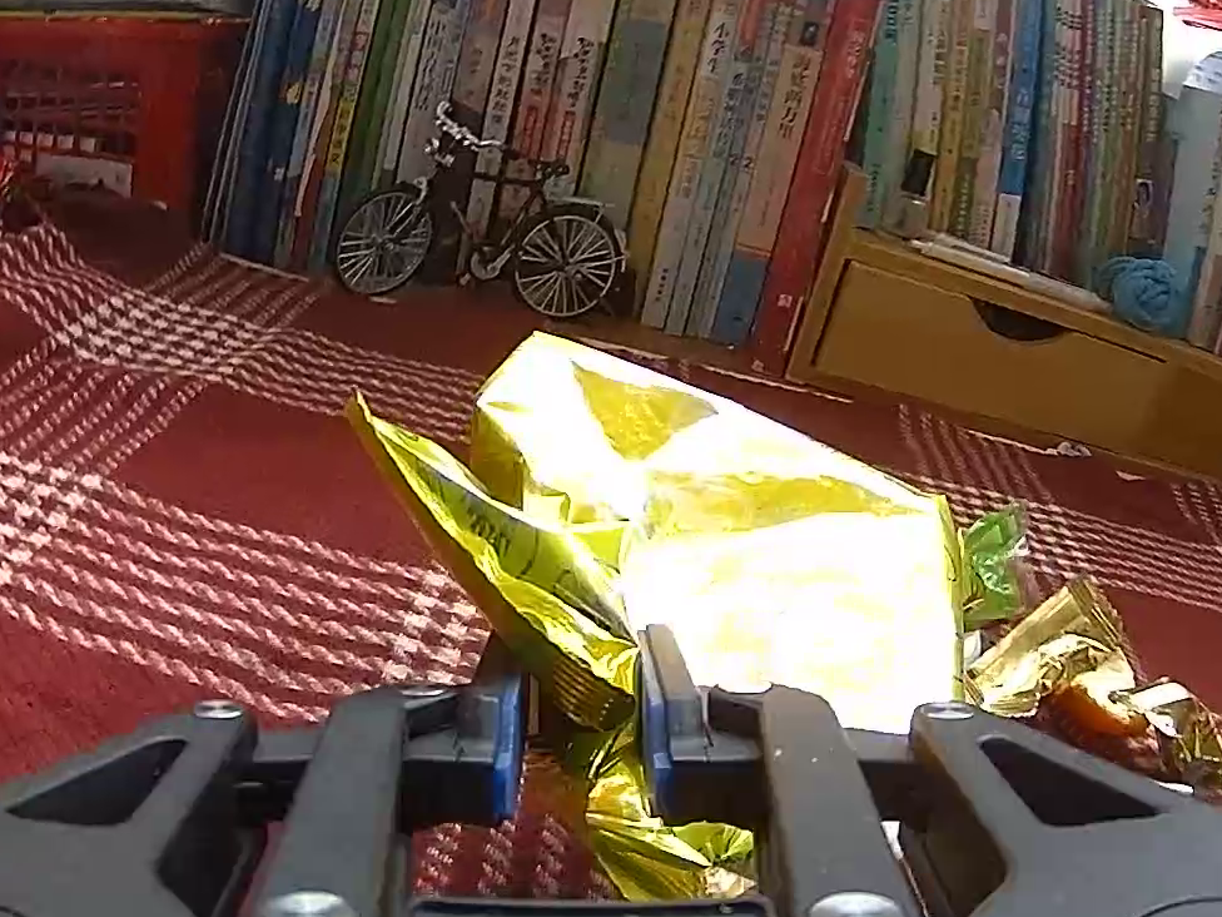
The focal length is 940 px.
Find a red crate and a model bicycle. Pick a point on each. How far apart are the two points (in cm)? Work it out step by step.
Red crate: at (117, 102), depth: about 46.9 cm
Model bicycle: at (562, 254), depth: about 55.0 cm
Gap across the image: about 27.1 cm
Depth gap = 55.0 - 46.9 = 8.1 cm
Straight-line distance = sqrt(gap across the image^2 + depth gap^2) = sqrt(27.1^2 + 8.1^2) = 28.3 cm
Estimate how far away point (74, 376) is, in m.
0.346
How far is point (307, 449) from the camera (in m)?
0.345
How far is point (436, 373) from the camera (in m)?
0.433
